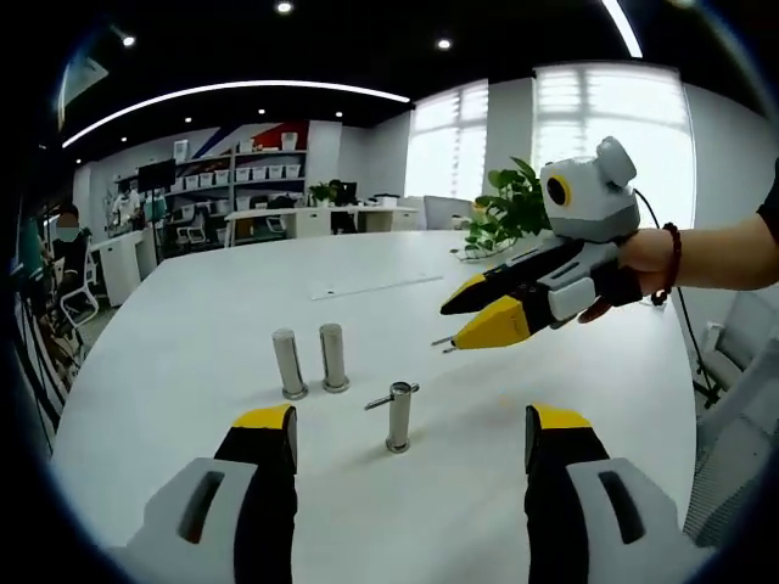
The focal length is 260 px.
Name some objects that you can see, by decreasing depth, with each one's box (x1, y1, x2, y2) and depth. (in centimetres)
1. white storage box: [267, 165, 284, 180]; 414.5 cm
2. white storage box: [252, 167, 267, 180]; 397.6 cm
3. white storage box: [235, 168, 251, 182]; 378.7 cm
4. white storage box: [214, 170, 229, 185]; 357.4 cm
5. green potted plant: [309, 182, 336, 207]; 313.2 cm
6. white desk: [225, 206, 419, 247]; 266.9 cm
7. gray office chair: [424, 196, 472, 230]; 170.1 cm
8. green potted plant: [464, 157, 550, 259]; 71.2 cm
9. silver metal cylinder: [320, 324, 349, 393]; 22.3 cm
10. silver metal cylinder: [273, 328, 308, 400]; 20.6 cm

